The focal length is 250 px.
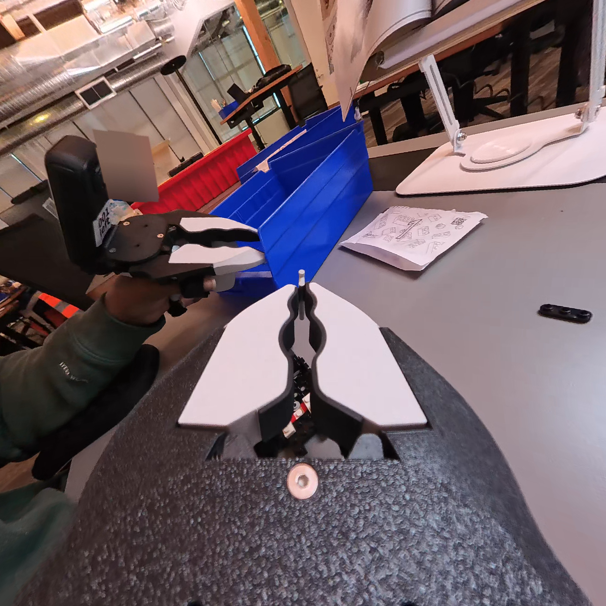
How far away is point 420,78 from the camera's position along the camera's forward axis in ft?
4.722

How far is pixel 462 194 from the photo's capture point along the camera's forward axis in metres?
0.309

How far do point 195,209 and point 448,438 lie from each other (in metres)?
0.861

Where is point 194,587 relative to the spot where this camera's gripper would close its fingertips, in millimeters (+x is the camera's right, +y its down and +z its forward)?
(-16, 51, -106)

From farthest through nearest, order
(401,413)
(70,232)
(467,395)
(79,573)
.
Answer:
(70,232)
(467,395)
(401,413)
(79,573)

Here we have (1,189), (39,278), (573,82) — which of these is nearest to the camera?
(39,278)

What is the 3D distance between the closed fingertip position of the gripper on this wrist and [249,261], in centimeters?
12.7

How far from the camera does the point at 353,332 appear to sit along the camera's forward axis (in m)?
0.094

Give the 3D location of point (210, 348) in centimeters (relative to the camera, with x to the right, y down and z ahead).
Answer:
(-3.2, 1.5, 8.6)

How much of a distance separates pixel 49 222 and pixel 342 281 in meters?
1.426

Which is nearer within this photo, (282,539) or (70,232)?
(282,539)

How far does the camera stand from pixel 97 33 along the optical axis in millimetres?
3904

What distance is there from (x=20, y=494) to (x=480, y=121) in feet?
9.138

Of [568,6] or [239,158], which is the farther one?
[568,6]

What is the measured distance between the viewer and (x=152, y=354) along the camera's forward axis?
37.0 centimetres

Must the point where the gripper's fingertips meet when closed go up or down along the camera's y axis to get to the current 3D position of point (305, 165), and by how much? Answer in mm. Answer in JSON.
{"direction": "up", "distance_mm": 248}

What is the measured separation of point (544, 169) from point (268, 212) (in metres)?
0.404

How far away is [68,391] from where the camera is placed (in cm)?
30.9

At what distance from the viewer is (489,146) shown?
338mm

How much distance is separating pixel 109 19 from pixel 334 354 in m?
6.459

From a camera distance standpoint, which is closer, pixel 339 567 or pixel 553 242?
pixel 339 567

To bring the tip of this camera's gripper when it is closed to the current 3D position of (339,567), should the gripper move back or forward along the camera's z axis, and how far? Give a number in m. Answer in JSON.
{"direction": "back", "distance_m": 0.105}

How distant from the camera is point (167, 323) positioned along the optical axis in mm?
452

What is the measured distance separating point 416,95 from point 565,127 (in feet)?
6.803

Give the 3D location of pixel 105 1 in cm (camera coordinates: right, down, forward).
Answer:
(-286.3, -436.9, 368.7)

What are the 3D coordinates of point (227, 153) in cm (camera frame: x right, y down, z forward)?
(-22.8, -44.9, 76.6)

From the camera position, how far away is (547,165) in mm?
270
